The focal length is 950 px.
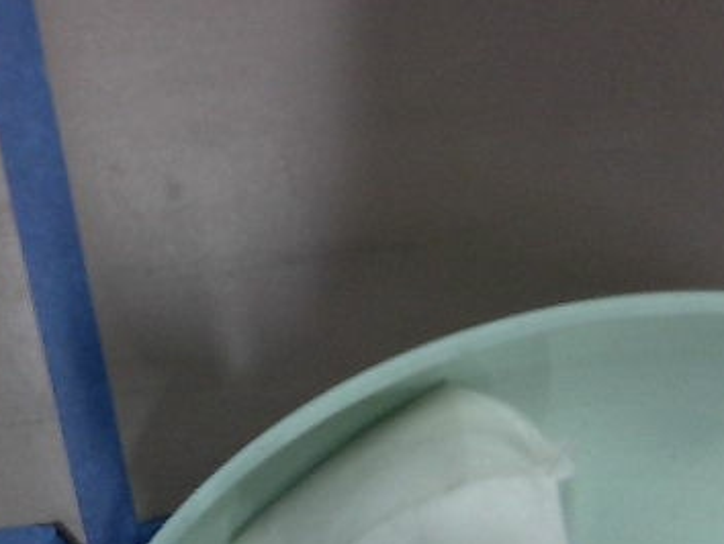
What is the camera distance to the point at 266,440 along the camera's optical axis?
13.3 centimetres

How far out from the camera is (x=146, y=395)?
0.528 ft

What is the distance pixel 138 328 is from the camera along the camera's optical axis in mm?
158

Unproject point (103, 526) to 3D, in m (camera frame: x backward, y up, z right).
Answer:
(-0.166, -0.046, -0.046)

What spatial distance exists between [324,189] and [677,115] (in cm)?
5.7

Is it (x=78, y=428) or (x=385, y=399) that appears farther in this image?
(x=78, y=428)

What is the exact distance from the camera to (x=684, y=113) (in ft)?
0.508

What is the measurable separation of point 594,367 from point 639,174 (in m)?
0.032

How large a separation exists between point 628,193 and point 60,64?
0.305ft

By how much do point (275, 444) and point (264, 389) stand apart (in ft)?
0.096

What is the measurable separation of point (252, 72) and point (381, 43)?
0.021 meters

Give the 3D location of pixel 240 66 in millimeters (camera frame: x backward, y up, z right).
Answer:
(-149, 32, -19)

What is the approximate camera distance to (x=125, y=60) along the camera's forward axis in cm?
14.8

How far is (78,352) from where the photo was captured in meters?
0.159

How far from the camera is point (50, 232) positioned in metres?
0.154

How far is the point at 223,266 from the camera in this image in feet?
0.513

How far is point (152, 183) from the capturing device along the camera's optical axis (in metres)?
0.153

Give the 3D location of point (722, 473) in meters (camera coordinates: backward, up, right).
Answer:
(-0.165, -0.035, 0.062)

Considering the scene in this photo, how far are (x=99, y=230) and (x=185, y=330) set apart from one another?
2.2cm
